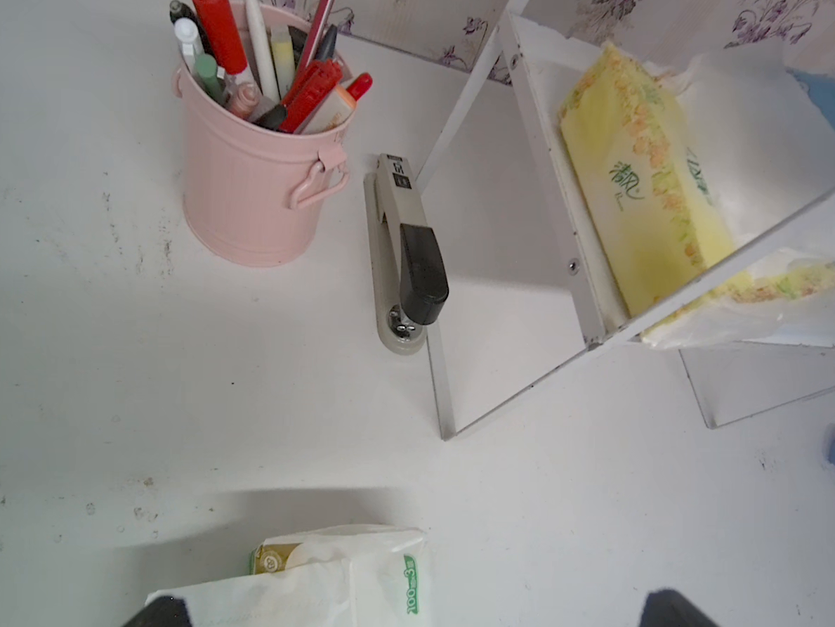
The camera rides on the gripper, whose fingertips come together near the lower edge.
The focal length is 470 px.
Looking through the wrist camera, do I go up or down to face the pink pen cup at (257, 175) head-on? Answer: Direction: up.
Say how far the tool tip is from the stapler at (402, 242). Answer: The gap is 25.9cm.
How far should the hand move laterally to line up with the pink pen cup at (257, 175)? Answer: Looks like 8.9cm to the left.
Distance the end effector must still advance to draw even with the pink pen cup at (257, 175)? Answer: That'd be 20.9cm.
